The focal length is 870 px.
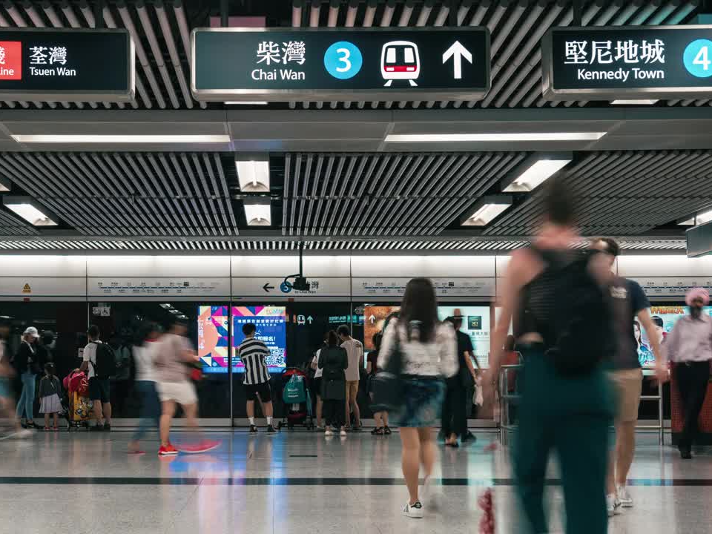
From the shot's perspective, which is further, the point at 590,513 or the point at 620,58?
the point at 620,58

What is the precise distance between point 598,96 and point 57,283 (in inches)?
541

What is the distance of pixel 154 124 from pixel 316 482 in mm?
3675

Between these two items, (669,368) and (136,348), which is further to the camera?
(136,348)

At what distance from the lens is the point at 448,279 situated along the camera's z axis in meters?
17.8

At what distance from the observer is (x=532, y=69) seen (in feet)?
24.3

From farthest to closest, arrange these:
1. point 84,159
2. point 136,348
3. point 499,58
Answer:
point 136,348
point 84,159
point 499,58

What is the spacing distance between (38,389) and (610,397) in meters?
15.0

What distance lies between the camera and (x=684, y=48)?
601cm

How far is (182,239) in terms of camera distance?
15.8 metres

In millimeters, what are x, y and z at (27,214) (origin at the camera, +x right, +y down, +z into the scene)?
(-4954, -788, 12995)

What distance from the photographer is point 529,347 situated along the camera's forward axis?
3293 millimetres

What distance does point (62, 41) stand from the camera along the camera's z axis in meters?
5.90

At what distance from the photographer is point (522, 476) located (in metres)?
3.30

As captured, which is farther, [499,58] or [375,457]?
[375,457]

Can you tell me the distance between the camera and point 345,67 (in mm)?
5966

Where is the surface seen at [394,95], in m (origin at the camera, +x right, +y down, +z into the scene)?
(0.26, -1.17, 5.94)

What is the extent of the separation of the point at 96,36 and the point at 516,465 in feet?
13.8

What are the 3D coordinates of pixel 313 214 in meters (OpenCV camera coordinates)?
(-0.67, -0.82, 13.64)

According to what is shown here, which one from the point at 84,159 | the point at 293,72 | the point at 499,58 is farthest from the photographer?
the point at 84,159

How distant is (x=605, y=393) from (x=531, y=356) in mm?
294

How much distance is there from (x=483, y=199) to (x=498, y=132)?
3.83 meters

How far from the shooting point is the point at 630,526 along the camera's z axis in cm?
522
